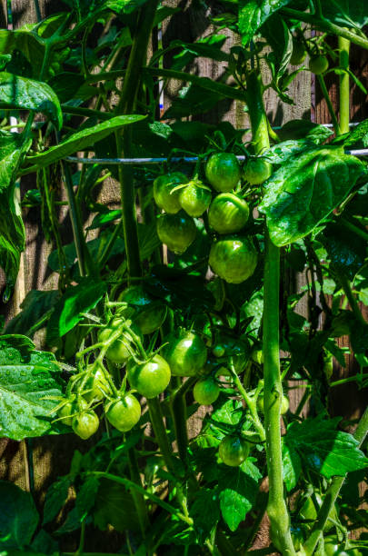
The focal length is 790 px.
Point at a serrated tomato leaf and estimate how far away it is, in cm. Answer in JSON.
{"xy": [82, 140], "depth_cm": 54.4}
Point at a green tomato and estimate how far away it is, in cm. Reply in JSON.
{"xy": [233, 258], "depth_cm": 56.4}
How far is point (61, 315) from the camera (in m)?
0.629
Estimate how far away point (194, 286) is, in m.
0.624
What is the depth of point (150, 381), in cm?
55.9
